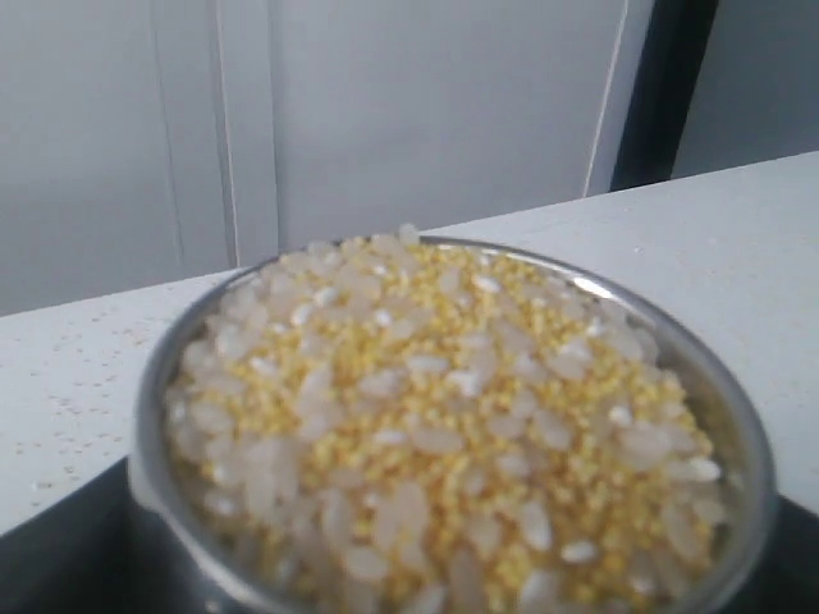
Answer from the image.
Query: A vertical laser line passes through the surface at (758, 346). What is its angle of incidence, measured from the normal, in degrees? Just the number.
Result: 0
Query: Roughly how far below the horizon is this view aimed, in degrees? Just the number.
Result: 30
